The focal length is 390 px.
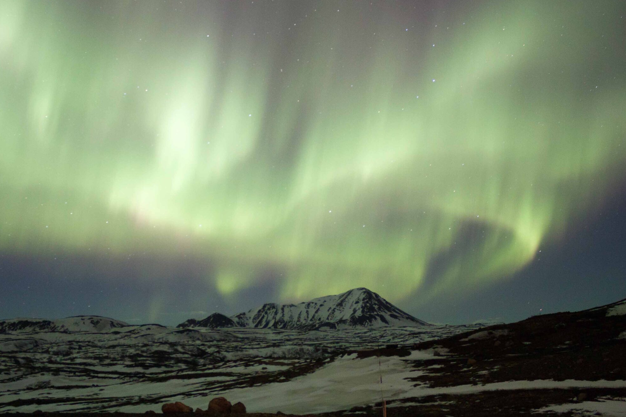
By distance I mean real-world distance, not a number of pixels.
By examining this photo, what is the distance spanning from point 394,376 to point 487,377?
2138 centimetres

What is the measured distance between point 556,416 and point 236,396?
5126cm

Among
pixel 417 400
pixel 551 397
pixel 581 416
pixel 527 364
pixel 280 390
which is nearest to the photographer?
pixel 581 416

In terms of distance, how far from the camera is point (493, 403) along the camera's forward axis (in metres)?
43.3

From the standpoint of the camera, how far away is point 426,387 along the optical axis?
6078cm

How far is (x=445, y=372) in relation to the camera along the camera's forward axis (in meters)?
71.8

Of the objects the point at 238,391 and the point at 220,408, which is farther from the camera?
the point at 238,391

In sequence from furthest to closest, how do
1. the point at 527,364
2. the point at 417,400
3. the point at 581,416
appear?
the point at 527,364 → the point at 417,400 → the point at 581,416

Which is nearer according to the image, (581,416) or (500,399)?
(581,416)

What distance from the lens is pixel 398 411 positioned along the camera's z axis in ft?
148

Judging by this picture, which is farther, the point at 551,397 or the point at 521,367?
the point at 521,367

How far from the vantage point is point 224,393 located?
7622cm

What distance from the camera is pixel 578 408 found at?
37.7m

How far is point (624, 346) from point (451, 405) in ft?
103

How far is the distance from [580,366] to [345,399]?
3149 cm

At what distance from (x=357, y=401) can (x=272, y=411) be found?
12.5 meters

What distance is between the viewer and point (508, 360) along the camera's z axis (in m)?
71.4

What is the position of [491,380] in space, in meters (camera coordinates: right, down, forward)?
(24.16, 23.63, 56.73)

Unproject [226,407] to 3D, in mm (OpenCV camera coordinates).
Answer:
(-8041, 18188, 35666)

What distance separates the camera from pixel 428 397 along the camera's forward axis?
174ft

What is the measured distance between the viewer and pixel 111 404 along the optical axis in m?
73.3

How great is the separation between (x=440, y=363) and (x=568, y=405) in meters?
44.5

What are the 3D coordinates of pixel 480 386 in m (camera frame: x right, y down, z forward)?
(21.41, 23.16, 53.54)
